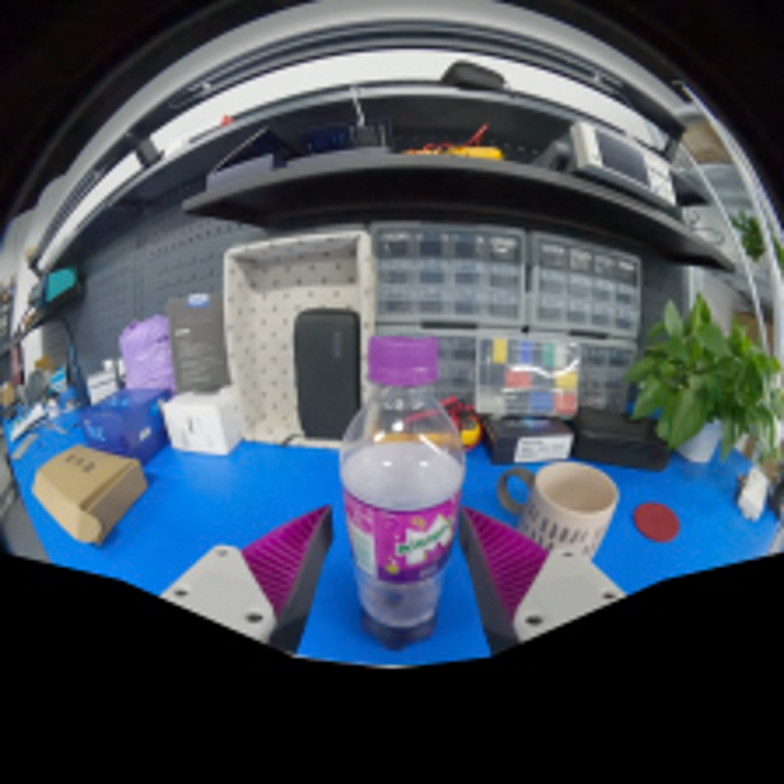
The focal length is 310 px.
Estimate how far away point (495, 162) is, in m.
0.302
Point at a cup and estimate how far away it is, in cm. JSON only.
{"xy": [575, 488], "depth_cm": 28.4}
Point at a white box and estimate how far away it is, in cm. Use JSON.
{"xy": [204, 421], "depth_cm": 45.8}
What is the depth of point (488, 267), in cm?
47.9
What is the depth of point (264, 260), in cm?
47.6
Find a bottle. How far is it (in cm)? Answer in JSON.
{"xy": [400, 460], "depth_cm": 11.9}
